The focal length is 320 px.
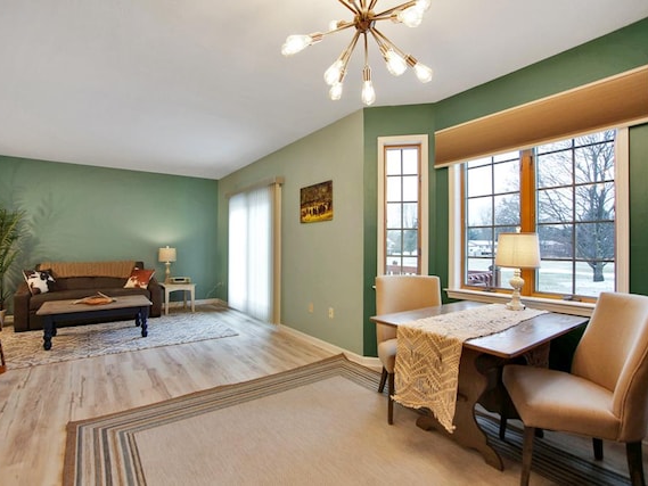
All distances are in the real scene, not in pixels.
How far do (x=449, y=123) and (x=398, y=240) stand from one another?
47.0 inches

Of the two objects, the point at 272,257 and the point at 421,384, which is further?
the point at 272,257

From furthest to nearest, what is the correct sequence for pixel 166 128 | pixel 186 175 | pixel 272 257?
pixel 186 175
pixel 272 257
pixel 166 128

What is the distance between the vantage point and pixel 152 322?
4689 mm

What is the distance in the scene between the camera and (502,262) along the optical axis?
2.20 meters

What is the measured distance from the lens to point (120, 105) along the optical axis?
10.1 feet

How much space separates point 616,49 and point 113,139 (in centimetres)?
502

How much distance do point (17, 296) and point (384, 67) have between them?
17.1ft

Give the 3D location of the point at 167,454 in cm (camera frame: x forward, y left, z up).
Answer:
(178, 88, -120)

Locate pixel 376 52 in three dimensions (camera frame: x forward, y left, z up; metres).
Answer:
(2.33, -0.37, 1.37)

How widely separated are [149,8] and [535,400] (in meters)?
2.93

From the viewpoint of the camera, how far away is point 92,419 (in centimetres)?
210

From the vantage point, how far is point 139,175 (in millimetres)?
5755

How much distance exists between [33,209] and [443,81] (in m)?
6.06

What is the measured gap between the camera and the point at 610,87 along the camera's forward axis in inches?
84.1

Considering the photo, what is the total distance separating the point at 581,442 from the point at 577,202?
5.18ft

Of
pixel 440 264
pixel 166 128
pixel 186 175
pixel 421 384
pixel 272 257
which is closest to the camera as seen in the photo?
pixel 421 384

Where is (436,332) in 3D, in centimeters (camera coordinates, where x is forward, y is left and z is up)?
(182, -63, -50)

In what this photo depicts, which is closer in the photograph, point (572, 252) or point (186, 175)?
point (572, 252)

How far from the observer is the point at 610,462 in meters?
1.82

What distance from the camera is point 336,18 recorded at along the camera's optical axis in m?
1.98

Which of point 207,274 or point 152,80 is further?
point 207,274

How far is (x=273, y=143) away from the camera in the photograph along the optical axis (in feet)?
14.3
